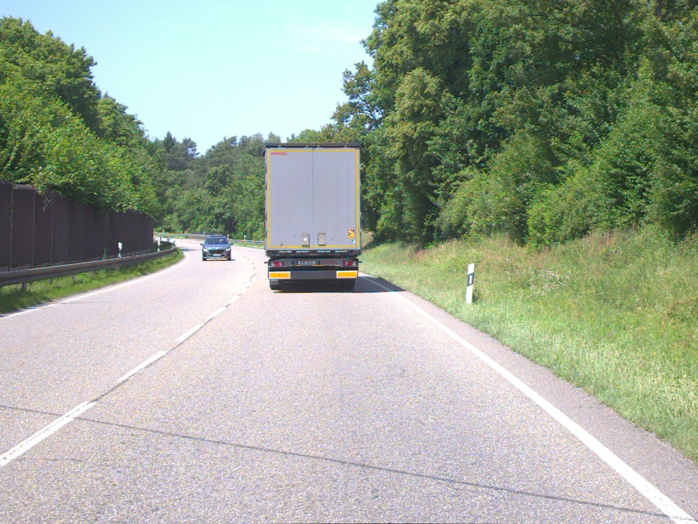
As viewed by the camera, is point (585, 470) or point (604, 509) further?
point (585, 470)

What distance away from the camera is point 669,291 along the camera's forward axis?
1129 inches

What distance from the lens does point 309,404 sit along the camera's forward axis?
13791mm

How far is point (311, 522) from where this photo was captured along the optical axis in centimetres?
805

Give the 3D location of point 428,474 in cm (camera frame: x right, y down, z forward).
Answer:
(52, 137, 974)

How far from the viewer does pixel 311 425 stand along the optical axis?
474 inches

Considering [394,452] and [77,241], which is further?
[77,241]

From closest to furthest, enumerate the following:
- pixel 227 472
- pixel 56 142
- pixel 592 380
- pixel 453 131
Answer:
pixel 227 472, pixel 592 380, pixel 56 142, pixel 453 131

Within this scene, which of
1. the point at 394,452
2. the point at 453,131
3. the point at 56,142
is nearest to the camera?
the point at 394,452

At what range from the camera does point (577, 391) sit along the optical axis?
1481cm

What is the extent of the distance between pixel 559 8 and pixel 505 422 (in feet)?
128

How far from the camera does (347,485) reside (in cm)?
917

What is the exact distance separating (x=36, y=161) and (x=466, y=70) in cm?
3255

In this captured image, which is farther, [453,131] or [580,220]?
[453,131]

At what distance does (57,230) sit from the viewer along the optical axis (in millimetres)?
50515

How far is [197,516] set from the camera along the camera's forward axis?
821 cm

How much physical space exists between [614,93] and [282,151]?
12.6 meters

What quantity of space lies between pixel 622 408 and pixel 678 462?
9.39 ft

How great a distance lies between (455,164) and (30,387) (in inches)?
2304

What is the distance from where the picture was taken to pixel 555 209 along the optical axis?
1857 inches

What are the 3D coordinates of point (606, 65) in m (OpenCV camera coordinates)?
(8.45, -6.39, 48.89)

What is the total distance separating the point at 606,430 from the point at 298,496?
12.4 feet

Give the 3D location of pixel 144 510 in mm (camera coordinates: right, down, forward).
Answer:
(-1139, 1376, 8367)
